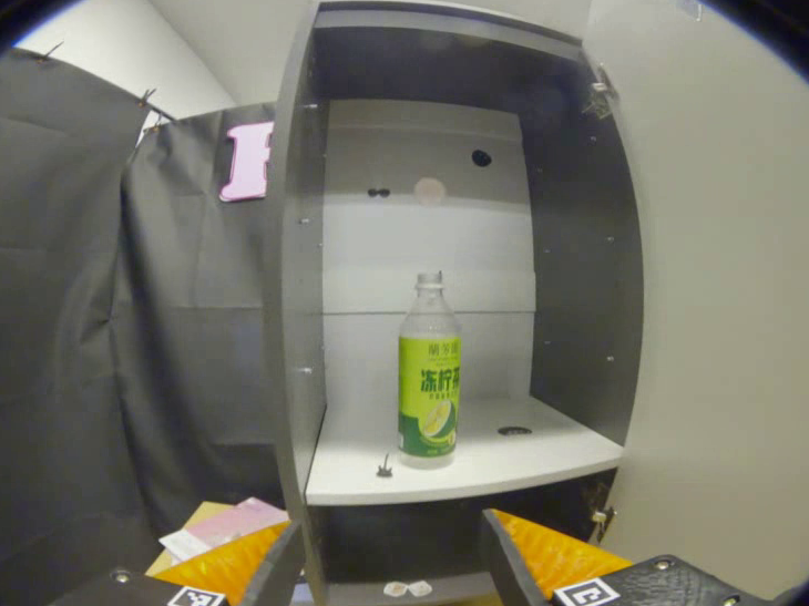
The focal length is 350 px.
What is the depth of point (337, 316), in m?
0.580
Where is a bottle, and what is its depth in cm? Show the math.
Pixel: (430, 334)
Edges: (399, 369), (460, 369)
Size in pixels = 460 - 399 = 61 px
Real size ≈ 6.2 cm
Distance = focal length · real size / size in pixels = 350 · 6.2 / 61 = 35.6 cm
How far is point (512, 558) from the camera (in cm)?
9.4
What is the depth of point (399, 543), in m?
0.478
